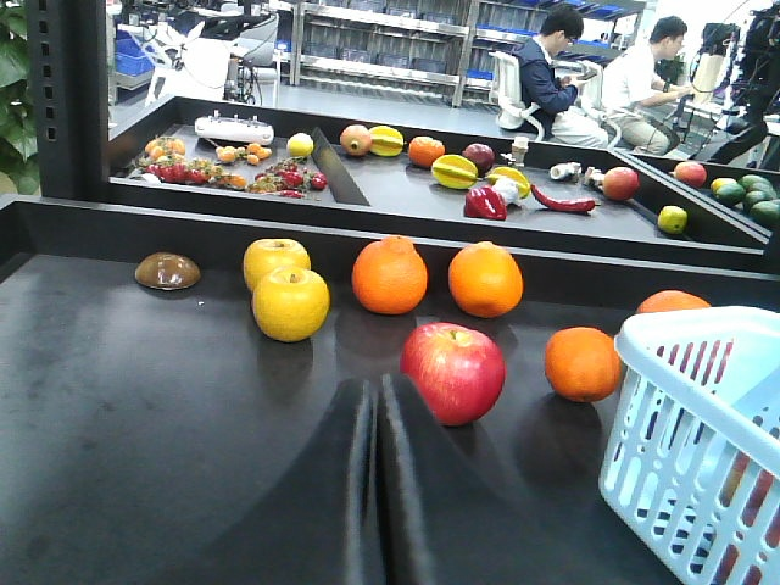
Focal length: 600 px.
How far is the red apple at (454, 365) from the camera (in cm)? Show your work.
Actual span ≈ 9.5 cm
Endpoints: (424, 325), (488, 410)
Span in pixels = √((488 − 424)² + (410 − 325)²) = 106 px
Distance = focal length × actual span ÷ span in pixels = 600 × 9.5 ÷ 106 = 53.8 cm
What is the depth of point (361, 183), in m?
1.26
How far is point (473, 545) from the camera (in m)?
0.06
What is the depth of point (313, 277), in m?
0.65
